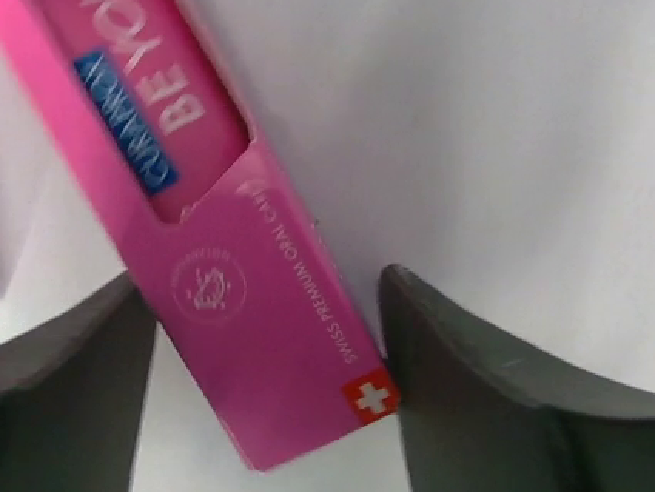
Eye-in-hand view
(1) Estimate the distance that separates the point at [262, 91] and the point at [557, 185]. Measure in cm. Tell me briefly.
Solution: The distance is about 7.5cm.
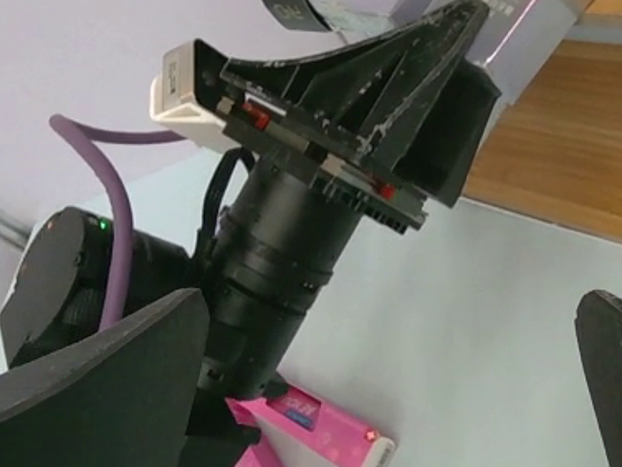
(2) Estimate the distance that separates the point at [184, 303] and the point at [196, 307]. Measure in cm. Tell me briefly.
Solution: The distance is about 0.8cm.
